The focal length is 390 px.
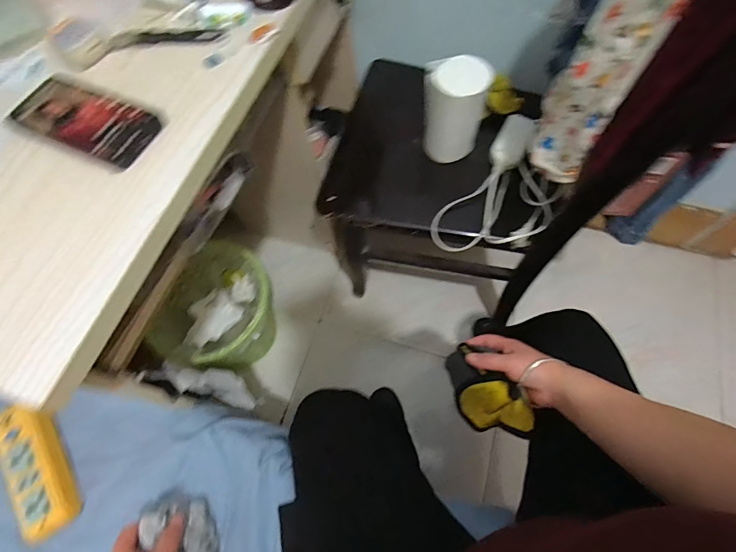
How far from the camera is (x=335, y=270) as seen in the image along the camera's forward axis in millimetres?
1136

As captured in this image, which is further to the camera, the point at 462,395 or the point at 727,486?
the point at 462,395

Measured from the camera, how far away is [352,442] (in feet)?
1.735

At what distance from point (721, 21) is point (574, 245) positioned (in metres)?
0.745

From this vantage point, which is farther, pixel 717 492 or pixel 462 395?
pixel 462 395

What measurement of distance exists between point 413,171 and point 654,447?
2.372 ft

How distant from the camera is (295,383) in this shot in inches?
39.68

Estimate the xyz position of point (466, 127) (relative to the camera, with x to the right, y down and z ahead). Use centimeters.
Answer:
(17.1, -25.7, 68.4)

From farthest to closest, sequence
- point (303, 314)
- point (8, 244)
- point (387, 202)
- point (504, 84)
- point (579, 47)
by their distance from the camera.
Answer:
point (303, 314)
point (387, 202)
point (504, 84)
point (579, 47)
point (8, 244)

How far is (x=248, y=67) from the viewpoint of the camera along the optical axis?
0.437 m

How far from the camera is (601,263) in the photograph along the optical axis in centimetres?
108.7

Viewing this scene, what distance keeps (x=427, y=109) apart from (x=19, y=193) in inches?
23.34

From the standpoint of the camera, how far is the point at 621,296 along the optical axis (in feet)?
3.664

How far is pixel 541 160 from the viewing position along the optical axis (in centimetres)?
55.9

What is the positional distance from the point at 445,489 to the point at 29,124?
1015 mm

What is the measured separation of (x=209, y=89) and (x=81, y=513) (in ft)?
1.868

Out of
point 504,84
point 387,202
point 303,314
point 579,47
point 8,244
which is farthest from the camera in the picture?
point 303,314

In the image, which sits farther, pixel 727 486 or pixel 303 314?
pixel 303 314

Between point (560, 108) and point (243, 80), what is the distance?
395 mm

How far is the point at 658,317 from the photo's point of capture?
1.125 m

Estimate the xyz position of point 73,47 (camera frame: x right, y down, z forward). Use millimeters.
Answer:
(-326, -253, 437)

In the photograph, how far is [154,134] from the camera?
39.8 cm

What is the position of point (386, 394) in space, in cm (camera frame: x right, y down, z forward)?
(4.4, 27.9, 93.1)
